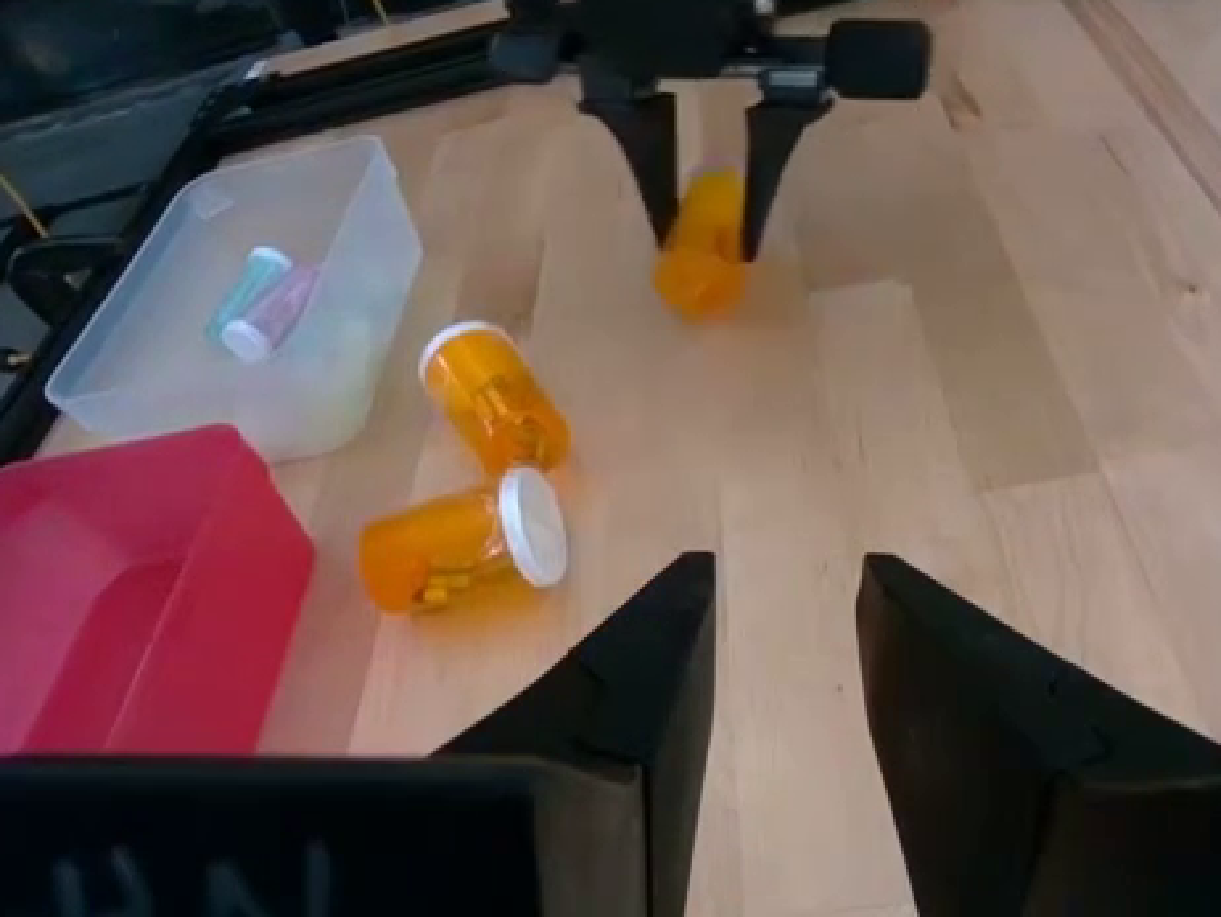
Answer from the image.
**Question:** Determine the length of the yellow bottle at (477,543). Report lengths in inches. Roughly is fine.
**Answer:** 3 in

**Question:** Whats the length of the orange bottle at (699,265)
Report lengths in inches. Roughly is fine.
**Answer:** 3 in

